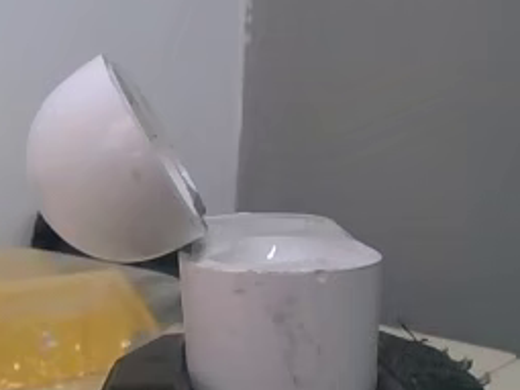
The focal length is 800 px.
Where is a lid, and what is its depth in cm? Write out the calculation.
Location: (117, 197)
Edge pixels: (55, 89), (151, 258)
Size in the image = sqrt((151 - 55)**2 + (258 - 89)**2) = 194 px
Actual size ~ 1.9 cm
Distance from the camera = focal length * actual size / size in the image = 800 * 1.9 / 194 = 7.8 cm
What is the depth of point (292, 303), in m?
0.075
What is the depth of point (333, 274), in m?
0.075
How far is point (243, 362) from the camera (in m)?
0.078
